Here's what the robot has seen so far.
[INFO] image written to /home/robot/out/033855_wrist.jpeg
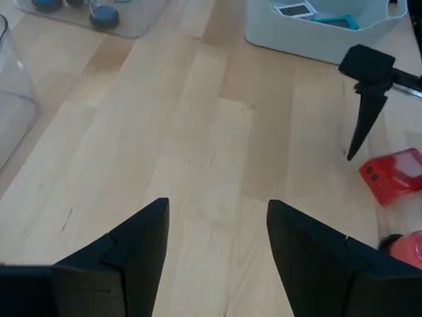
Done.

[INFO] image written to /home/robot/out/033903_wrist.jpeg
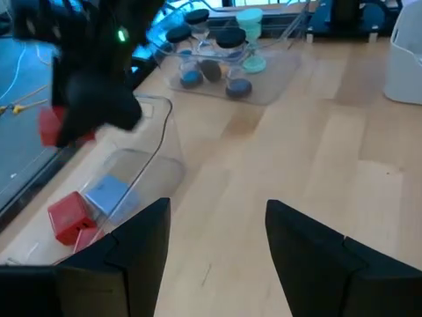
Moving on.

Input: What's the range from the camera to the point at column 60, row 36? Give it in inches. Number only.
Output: 9.5
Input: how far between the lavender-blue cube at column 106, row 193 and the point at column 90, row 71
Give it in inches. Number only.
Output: 7.1
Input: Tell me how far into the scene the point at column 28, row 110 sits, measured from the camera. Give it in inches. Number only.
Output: 101.5
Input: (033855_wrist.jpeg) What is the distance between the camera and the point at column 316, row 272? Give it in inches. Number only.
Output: 2.8
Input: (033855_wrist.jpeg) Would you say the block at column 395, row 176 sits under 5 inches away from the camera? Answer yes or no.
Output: No.
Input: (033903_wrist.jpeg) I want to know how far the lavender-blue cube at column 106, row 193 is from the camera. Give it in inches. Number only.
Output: 14.6
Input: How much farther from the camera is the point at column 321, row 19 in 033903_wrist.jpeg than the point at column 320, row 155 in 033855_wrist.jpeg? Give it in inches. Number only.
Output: 9.4
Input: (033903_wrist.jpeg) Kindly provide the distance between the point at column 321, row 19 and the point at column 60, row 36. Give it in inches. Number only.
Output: 20.2
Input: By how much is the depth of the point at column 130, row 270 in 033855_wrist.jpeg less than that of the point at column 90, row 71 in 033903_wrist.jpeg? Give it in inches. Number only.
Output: 7.2
